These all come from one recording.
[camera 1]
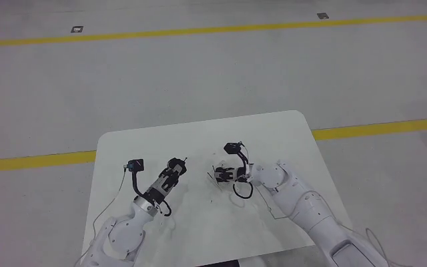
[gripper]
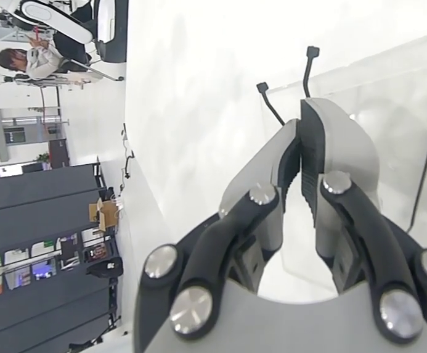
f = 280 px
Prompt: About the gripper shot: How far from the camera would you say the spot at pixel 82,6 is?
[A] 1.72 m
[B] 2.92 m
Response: B

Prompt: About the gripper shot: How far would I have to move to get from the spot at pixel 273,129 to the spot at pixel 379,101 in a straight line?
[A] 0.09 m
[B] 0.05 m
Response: A

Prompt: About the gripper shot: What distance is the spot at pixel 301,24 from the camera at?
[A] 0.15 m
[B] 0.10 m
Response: A

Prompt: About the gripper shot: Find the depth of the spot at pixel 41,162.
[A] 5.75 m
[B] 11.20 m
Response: A

